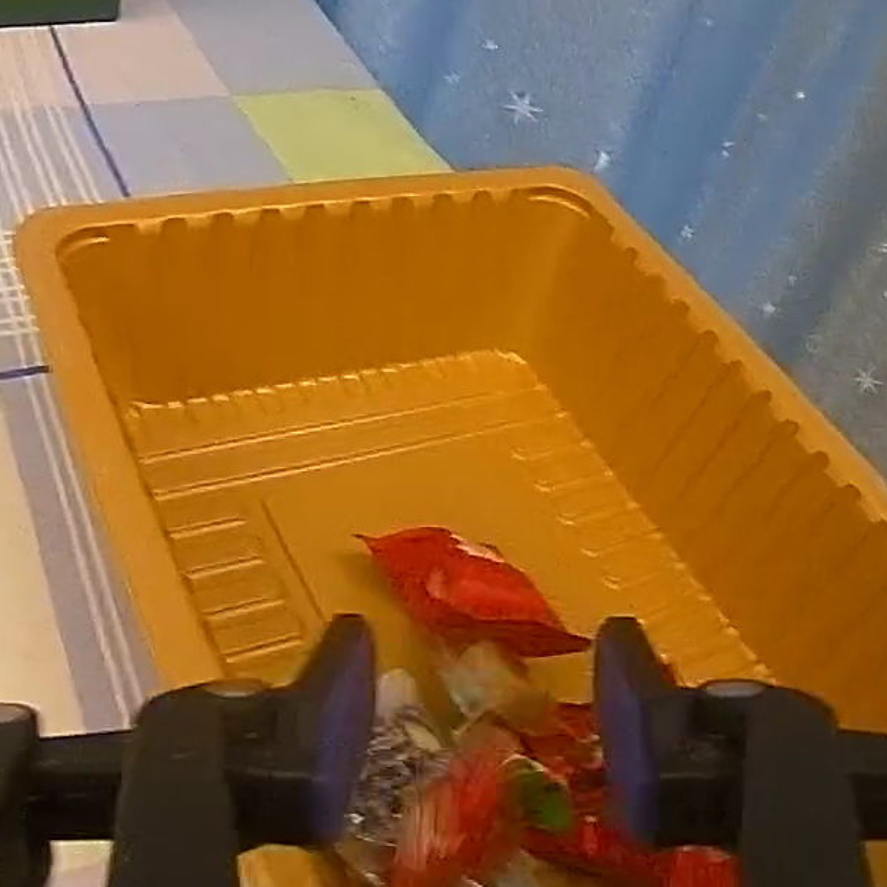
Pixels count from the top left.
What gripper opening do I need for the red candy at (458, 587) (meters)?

~0.027 m

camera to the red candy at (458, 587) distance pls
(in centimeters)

~27.8 cm

